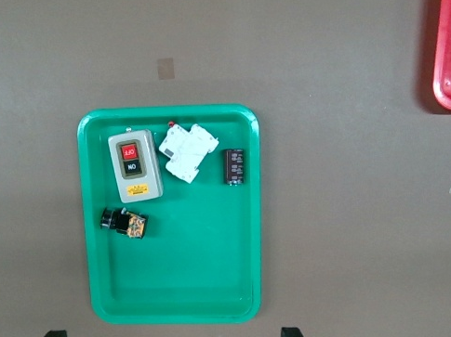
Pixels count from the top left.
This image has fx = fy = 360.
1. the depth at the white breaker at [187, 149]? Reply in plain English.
In camera coordinates, the white breaker at [187, 149] has a depth of 50.8 centimeters.
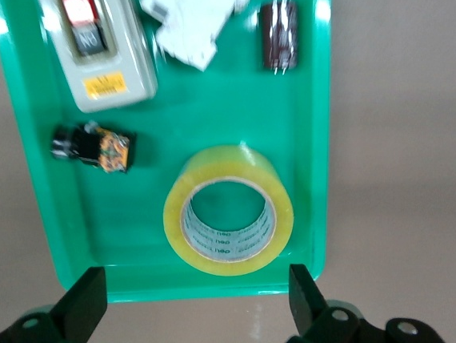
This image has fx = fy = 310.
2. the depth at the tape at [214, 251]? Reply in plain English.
In camera coordinates, the tape at [214, 251] has a depth of 28.5 centimeters.
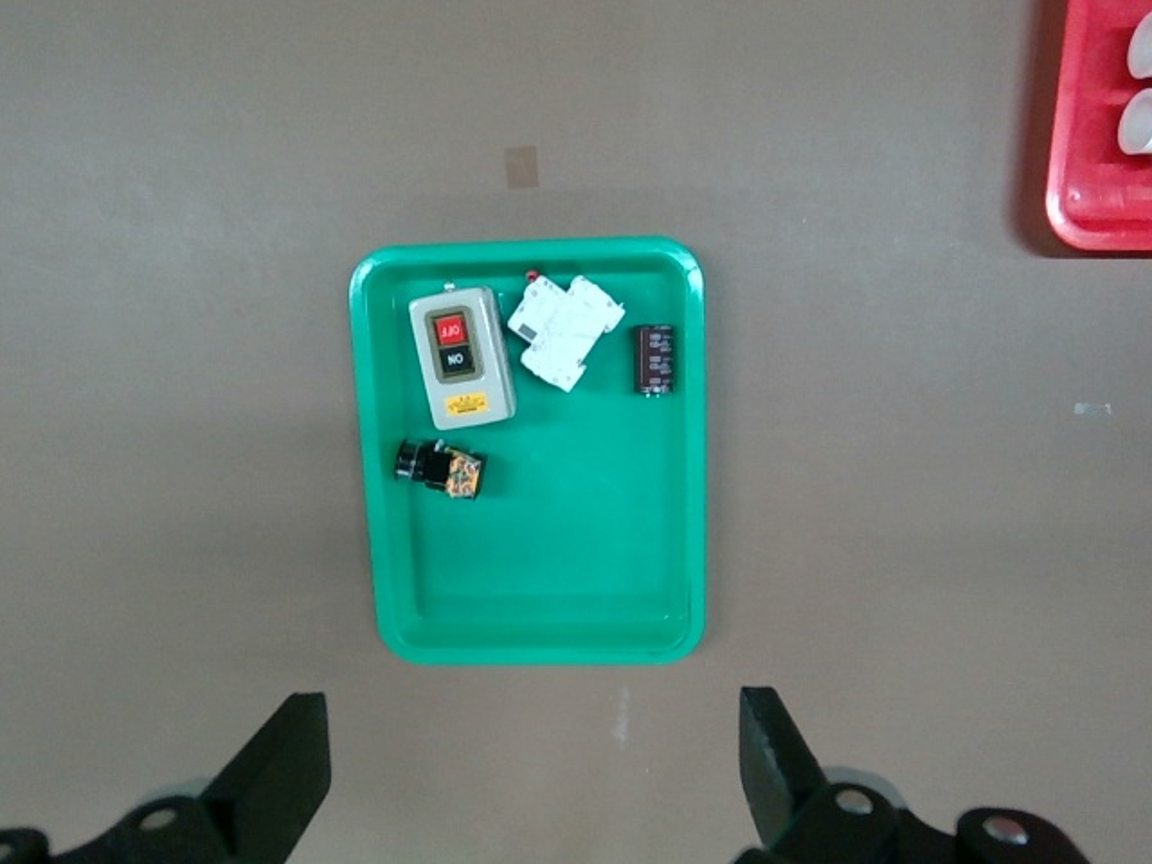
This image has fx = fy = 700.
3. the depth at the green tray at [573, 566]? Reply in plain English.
In camera coordinates, the green tray at [573, 566] has a depth of 57.3 centimeters.
